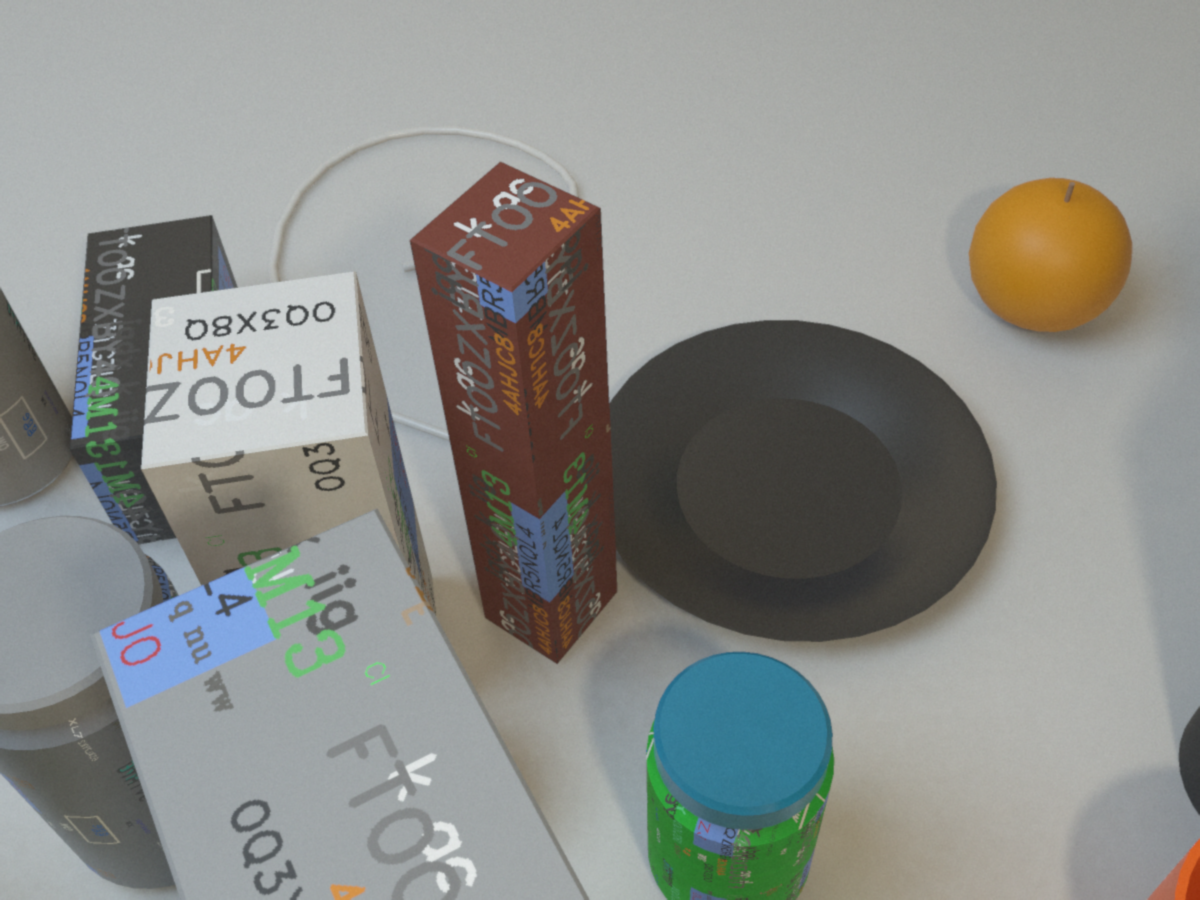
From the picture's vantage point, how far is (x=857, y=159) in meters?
0.735

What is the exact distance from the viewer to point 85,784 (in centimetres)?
41.3

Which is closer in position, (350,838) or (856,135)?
(350,838)

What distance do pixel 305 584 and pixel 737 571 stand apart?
0.364 metres

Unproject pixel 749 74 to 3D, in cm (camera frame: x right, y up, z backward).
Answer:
(9.0, 22.6, -78.6)

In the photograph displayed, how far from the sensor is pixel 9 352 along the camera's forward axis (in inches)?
21.89

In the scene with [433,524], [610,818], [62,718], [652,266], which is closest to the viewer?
[62,718]

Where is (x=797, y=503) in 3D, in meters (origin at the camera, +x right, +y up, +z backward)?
(0.089, -0.024, -0.585)

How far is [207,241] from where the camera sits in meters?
0.604

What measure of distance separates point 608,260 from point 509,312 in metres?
0.319

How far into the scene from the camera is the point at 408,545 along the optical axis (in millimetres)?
469

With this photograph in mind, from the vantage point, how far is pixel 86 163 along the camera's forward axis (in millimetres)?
756

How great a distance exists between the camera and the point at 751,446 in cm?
60.6

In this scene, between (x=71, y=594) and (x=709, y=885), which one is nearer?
(x=71, y=594)

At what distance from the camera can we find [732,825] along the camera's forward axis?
399mm

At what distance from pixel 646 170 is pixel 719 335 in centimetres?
14.9

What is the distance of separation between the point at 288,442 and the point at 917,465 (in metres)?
0.315

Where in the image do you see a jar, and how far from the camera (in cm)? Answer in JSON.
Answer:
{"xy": [737, 780], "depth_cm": 39.7}

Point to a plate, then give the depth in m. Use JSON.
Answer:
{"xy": [797, 480], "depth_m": 0.593}
